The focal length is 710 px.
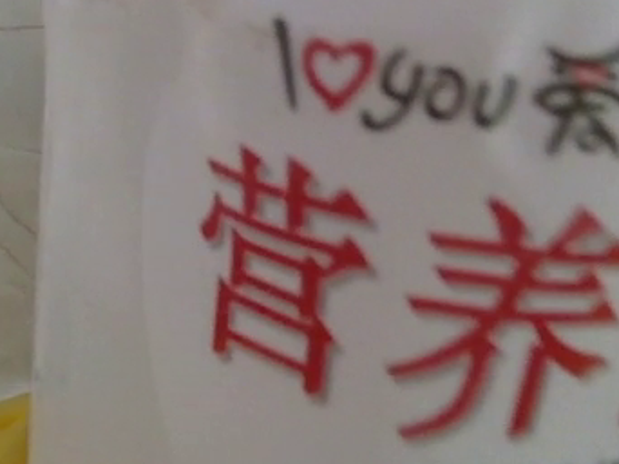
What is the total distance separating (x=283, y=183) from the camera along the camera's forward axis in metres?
0.053

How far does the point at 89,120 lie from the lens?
0.058 meters

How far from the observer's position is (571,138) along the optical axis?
0.164 ft

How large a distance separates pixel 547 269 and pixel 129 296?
33 mm

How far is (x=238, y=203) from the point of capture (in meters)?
0.054

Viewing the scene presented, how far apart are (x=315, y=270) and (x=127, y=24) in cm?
2.5

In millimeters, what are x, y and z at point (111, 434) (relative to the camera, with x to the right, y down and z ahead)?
(-16, 17, 62)

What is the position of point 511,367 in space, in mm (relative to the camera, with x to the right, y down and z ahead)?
(15, 10, 52)

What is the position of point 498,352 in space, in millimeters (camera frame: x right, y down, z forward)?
(14, 9, 52)

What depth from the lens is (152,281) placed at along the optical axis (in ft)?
0.189

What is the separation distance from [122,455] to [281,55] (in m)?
0.035

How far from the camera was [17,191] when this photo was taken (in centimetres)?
9.5

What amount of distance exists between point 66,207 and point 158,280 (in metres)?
0.011

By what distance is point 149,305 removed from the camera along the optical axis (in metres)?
0.058

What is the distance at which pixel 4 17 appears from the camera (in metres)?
0.087

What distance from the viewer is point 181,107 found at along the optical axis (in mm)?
55
